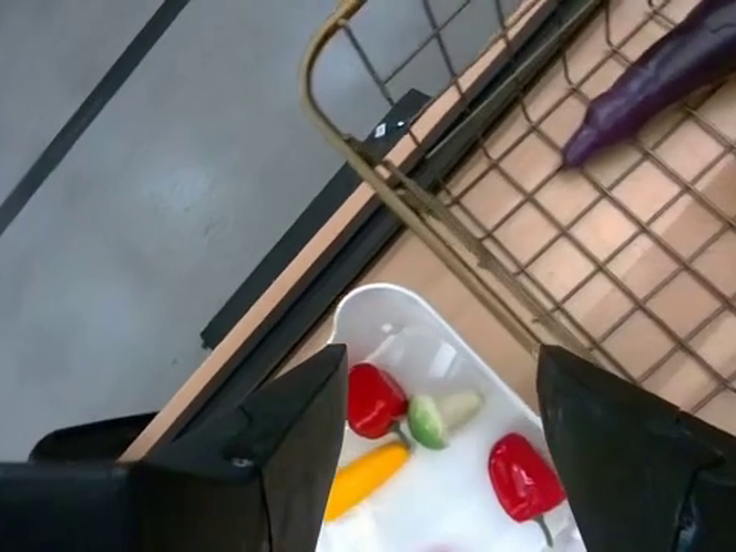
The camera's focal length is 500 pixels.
[request] Between the dark eggplant and the image centre, which has the larger pixel x-coordinate, the centre or the object?
[reply] The object
[request] Moving the dark eggplant only sideways to close the gap with the small red pepper at (x=377, y=399), does it go left or right?
[reply] Left
